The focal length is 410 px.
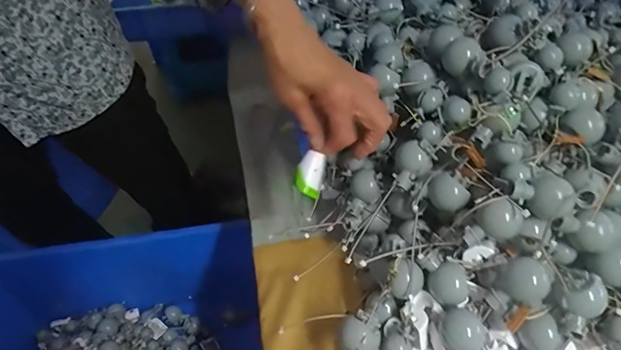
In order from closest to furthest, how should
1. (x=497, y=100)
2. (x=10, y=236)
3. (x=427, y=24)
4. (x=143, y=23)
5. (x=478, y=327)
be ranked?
(x=478, y=327), (x=497, y=100), (x=427, y=24), (x=143, y=23), (x=10, y=236)

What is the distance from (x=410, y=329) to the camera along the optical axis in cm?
36.5

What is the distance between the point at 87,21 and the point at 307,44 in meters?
0.527

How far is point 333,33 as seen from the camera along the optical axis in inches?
20.77

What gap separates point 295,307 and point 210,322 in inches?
16.90

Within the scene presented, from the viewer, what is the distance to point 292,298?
1.493ft

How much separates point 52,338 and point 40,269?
0.186 m

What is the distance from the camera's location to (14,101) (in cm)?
70.0

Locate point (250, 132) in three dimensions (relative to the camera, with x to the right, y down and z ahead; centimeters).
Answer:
(-9.4, -6.6, 63.8)

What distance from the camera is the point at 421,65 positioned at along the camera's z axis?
436 millimetres

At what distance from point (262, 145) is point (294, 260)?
204 mm

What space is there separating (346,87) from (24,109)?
63.7 centimetres

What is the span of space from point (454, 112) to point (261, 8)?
203mm

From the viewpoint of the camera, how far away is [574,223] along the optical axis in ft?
1.155

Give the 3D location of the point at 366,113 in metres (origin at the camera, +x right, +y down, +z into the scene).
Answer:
(0.052, -0.057, 0.381)

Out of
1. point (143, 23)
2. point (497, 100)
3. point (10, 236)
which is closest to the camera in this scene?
point (497, 100)

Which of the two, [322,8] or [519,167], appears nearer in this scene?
[519,167]

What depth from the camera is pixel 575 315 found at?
0.333m

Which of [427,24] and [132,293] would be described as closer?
[427,24]

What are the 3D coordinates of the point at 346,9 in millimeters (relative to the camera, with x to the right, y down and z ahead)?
(47, -219, 541)

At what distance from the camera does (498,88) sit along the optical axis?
37.3 centimetres

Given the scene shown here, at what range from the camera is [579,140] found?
36.8cm
